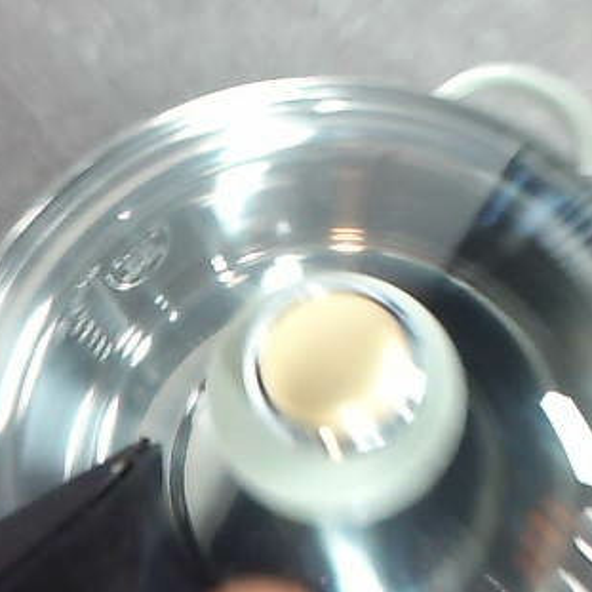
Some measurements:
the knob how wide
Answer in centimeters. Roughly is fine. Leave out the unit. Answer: 7
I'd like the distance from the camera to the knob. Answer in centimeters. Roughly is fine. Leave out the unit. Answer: 21
